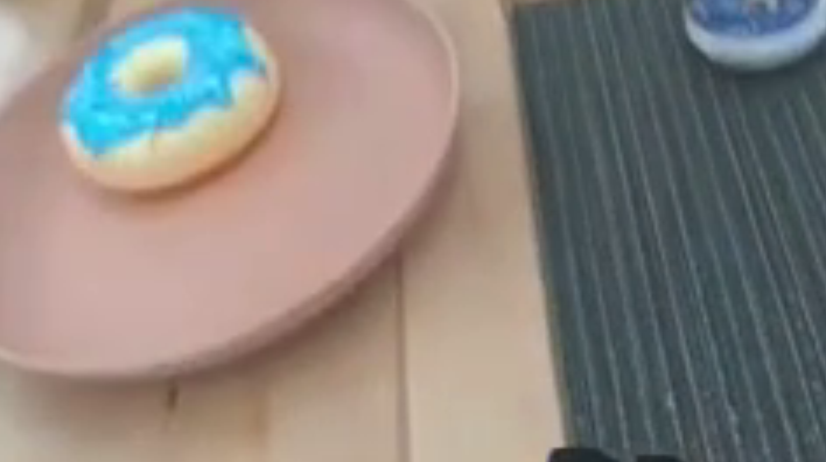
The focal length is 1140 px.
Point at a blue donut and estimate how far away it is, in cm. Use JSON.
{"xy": [110, 117], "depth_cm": 40.1}
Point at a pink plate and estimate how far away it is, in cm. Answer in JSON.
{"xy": [103, 281], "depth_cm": 38.9}
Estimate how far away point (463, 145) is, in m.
0.40
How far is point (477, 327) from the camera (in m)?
0.34
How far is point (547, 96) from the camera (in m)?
0.40
